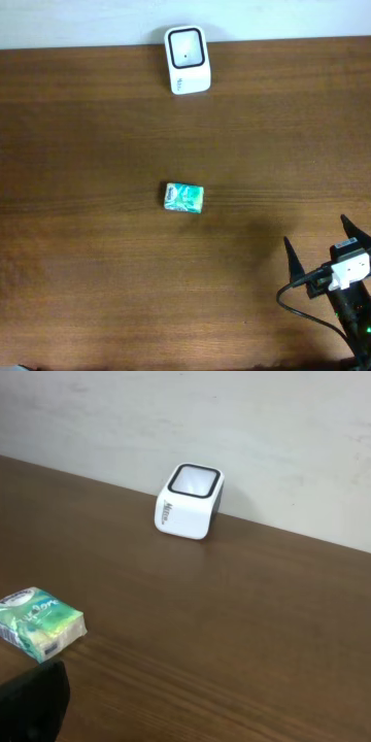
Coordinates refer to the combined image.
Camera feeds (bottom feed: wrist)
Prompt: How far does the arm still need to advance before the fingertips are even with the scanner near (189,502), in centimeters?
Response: 44 centimeters.

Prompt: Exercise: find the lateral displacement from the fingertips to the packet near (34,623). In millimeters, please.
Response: I'd say 174 millimeters to the left.

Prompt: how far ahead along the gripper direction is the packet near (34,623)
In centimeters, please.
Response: That'd be 17 centimeters.

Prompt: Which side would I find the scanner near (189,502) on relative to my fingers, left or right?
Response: Left, that's it.

